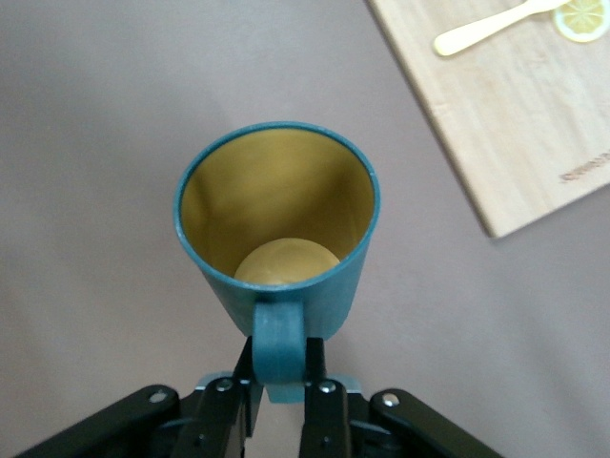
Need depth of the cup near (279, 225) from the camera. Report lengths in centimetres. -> It's roughly 21.1 cm from the lens.
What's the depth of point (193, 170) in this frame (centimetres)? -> 14.8 cm, roughly.
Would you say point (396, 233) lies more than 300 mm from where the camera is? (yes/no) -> Yes.
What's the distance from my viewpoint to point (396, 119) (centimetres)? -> Depth: 38.7 cm.
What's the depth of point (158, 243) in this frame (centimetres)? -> 38.2 cm, roughly.
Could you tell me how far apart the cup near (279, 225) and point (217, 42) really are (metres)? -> Around 0.279 m.
